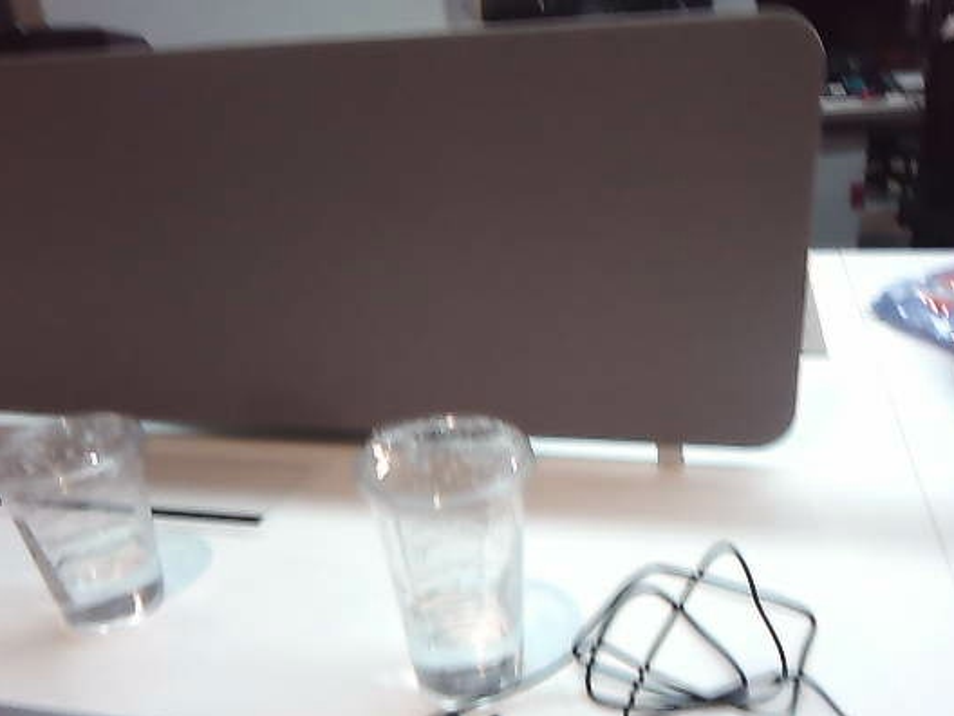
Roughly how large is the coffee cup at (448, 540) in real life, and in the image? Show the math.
Real size: about 16.4 cm
Opposite edges: (448, 414), (448, 698)
Apparent size = 698 - 414 = 284 px
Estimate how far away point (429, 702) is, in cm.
48.1
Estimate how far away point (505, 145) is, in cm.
61.6
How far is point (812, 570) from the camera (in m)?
0.577
